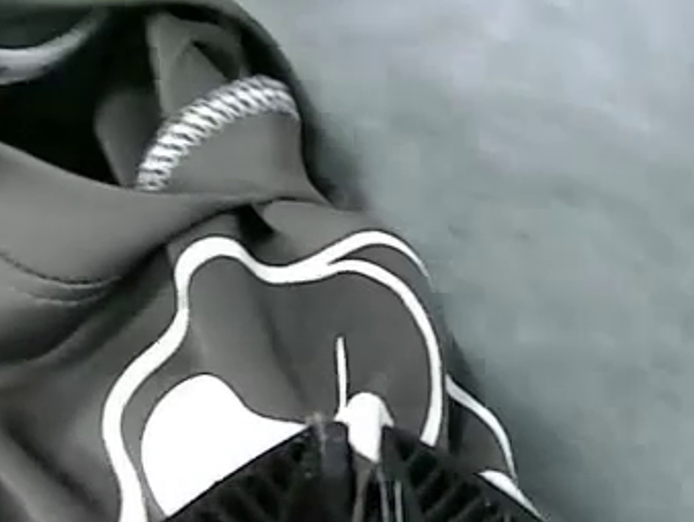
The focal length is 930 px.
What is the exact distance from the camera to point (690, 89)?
0.850ft

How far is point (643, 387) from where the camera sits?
0.810 feet

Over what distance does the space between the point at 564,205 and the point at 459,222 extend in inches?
1.15

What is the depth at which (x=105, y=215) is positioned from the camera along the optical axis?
0.16 metres

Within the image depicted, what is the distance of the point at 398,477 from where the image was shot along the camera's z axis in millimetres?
116

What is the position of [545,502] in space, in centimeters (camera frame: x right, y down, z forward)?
(5.3, 6.5, 24.5)

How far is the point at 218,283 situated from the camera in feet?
0.52

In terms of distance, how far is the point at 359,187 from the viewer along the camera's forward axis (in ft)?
0.86

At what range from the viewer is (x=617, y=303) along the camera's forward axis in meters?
0.25

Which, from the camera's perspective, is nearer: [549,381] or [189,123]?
[189,123]

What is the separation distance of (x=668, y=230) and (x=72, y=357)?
0.532ft

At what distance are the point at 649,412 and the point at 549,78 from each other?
0.10 m

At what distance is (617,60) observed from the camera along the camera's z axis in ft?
0.86

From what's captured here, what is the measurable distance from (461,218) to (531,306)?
0.102 ft

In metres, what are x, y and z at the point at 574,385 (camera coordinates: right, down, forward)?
(0.062, 0.034, 0.249)

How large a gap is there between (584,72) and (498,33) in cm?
2.7

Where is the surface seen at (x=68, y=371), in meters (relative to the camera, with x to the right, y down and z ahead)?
(-0.050, 0.020, 0.172)

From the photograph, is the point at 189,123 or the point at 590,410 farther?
the point at 590,410

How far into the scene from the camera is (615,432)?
0.25 m

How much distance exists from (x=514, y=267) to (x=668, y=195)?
0.05 metres
